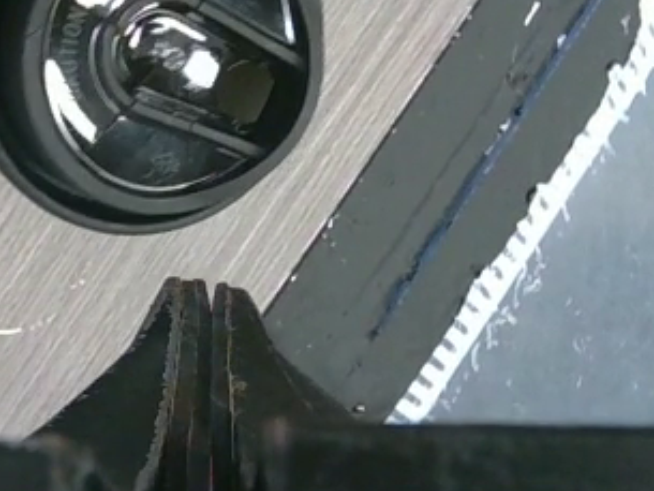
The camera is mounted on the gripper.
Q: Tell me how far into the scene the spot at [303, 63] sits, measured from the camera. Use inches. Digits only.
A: 8
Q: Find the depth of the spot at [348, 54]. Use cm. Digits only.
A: 34
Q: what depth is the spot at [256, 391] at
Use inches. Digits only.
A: 4
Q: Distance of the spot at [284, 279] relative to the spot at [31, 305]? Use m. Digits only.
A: 0.11
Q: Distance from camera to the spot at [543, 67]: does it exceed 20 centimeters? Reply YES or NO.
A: YES
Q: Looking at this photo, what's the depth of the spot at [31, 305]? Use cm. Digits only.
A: 29
